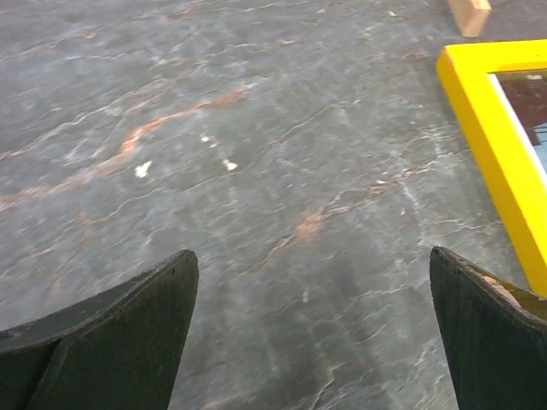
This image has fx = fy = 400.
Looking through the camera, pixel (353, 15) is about 0.295 meters away.
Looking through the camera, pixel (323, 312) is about 0.190 meters away.
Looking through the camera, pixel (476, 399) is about 0.100 meters away.
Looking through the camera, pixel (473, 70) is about 0.243 meters away.
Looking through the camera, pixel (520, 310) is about 0.081 meters away.
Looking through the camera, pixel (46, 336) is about 0.077 meters away.
